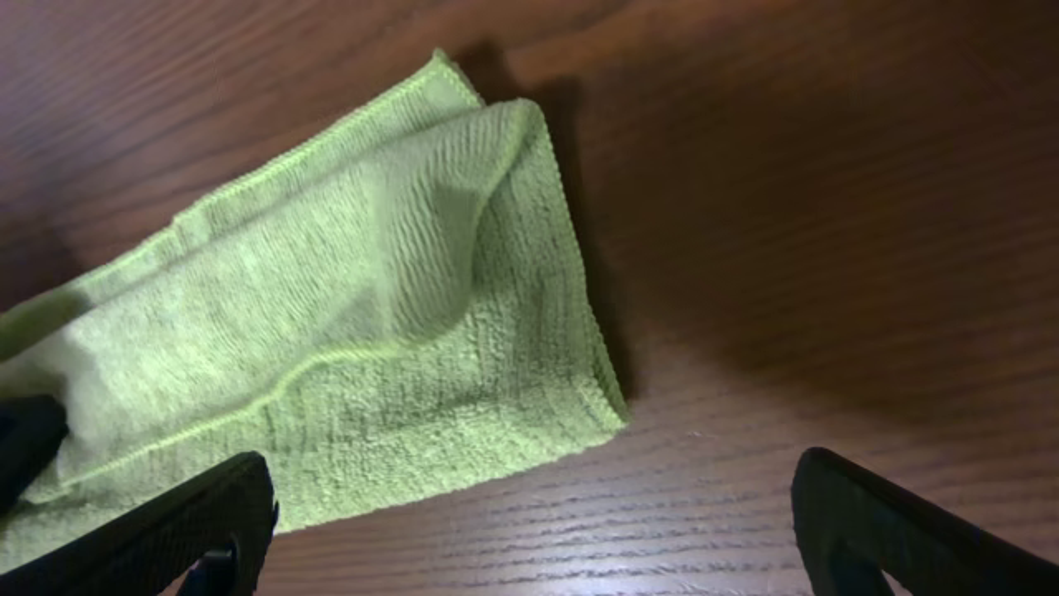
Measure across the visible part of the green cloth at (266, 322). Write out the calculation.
Actual size ≈ 12.8 cm
Edge pixels: (228, 184), (321, 522)
Apparent size = √((321 - 228)² + (522 - 184)²) = 351 px
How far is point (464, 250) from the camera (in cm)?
14.4
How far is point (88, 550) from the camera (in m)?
0.062
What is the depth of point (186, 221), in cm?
20.9
